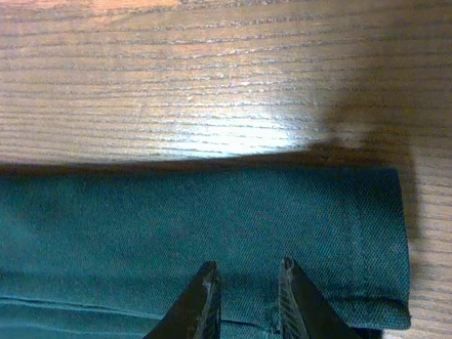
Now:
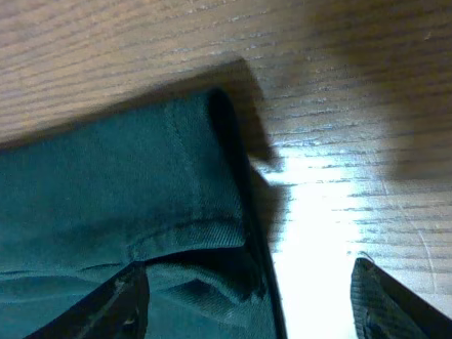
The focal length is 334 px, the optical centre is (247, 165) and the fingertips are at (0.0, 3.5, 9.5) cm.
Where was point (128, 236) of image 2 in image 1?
[267, 297]
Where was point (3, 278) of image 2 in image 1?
[67, 307]
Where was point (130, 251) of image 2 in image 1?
[270, 314]
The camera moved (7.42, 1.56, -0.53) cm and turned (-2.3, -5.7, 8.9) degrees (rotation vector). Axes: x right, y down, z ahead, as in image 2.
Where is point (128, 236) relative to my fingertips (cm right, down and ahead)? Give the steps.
Same point in image 1: (267, 297)
Lens distortion: small
With the camera's turn undone = (267, 297) rotated by (2.3, 5.7, -8.9) degrees = (319, 276)
Shift in x = 319 - 128 = 191 px
Pixels from centre = 319 - 247 = 72 px
Depth = (focal length * move right - pixels from centre * move ahead) / shift = (334 * 7.42 - 72 * (-0.53)) / 191 = (2478.28 - (-38.16)) / 191 = 2516.44 / 191 = 13.2 cm
Right of the camera = (x - centre x) * depth / focal length = (128 - 247) * 13.2 / 334 = -4.7 cm
Down from the camera = (y - centre y) * depth / focal length = (236 - 165) * 13.2 / 334 = 2.8 cm
From the fingertips = (right, down, depth) - fingertips = (-4.7, 2.8, 13.2) - (0.0, 3.5, 9.5) = (-4.7, -0.7, 3.7) cm
Between the fingers? no
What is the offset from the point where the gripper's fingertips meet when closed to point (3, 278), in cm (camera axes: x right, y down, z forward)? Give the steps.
Same point in image 1: (67, 307)
Lens distortion: small
With the camera's turn undone = (67, 307) rotated by (2.3, 5.7, -8.9) degrees = (132, 308)
Shift in x = 132 - 3 = 129 px
Pixels from centre = 132 - 247 = -115 px
Depth = (focal length * move right - pixels from centre * move ahead) / shift = (334 * 7.42 - (-115) * (-0.53)) / 129 = (2478.28 - 60.95) / 129 = 2417.33 / 129 = 18.7 cm
Right of the camera ~ -13.8 cm
Down from the camera ~ 6.4 cm
From the fingertips = (right, down, depth) - fingertips = (-13.8, 6.4, 18.7) - (0.0, 3.5, 9.5) = (-13.8, 2.9, 9.2) cm
Between the fingers? no
